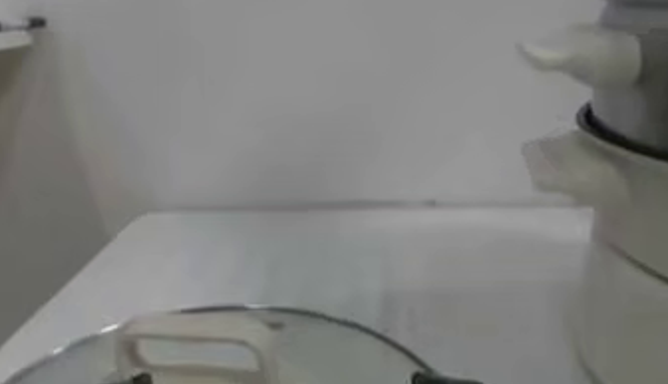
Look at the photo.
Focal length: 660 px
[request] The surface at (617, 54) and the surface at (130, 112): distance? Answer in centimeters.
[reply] about 52 cm
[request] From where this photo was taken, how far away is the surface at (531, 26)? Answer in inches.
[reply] about 25 in
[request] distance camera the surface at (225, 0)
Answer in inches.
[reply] about 26 in
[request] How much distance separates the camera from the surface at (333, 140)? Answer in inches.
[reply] about 27 in
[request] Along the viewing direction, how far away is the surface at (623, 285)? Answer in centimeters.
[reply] about 34 cm
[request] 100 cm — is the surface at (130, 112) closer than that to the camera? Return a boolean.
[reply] true
